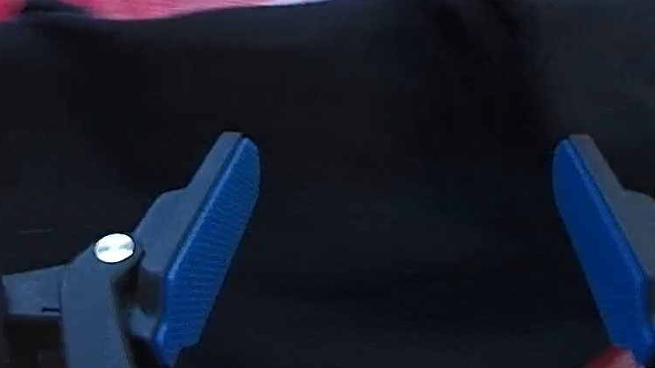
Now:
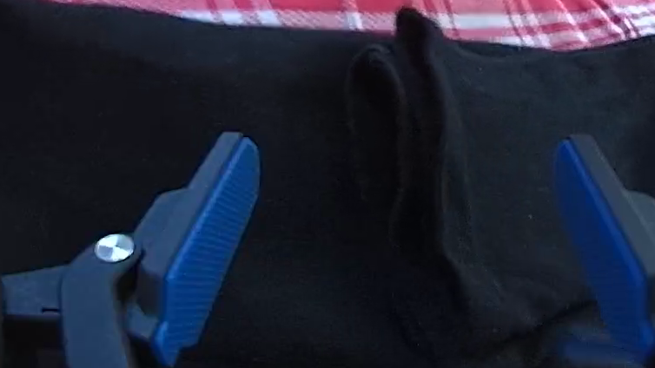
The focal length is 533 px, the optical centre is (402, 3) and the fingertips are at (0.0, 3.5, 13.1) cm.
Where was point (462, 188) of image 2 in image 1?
[545, 91]
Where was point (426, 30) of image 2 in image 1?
out of view
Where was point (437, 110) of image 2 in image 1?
[508, 30]
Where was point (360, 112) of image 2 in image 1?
[441, 47]
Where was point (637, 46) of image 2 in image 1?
out of view
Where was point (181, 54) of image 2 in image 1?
[272, 34]
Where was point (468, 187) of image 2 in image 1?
[551, 88]
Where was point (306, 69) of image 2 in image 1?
[386, 22]
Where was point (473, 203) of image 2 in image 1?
[559, 101]
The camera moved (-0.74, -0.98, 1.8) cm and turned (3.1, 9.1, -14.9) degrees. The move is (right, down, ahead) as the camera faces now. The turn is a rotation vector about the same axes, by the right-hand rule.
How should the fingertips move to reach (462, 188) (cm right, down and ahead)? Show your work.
In image 1: (545, 91)
Lens distortion: too large to triangulate
Depth ≈ 16.1 cm
Right of the camera ≈ 1.9 cm
Down from the camera ≈ 5.9 cm
Offset = (right, down, depth) - fingertips = (1.9, 5.9, 16.1) - (0.0, 3.5, 13.1) = (1.9, 2.4, 3.0) cm
Between the fingers? no
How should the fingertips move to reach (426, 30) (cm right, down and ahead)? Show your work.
In image 1: out of view, so can't triangulate
Depth ≈ 18.7 cm
Right of the camera = (x - centre x) * depth / focal length = (426 - 402) * 18.7 / 533 = 0.8 cm
Down from the camera = (y - centre y) * depth / focal length = (30 - 3) * 18.7 / 533 = 0.9 cm
Offset = (right, down, depth) - fingertips = (0.8, 0.9, 18.7) - (0.0, 3.5, 13.1) = (0.8, -2.6, 5.6) cm
Between the fingers? no
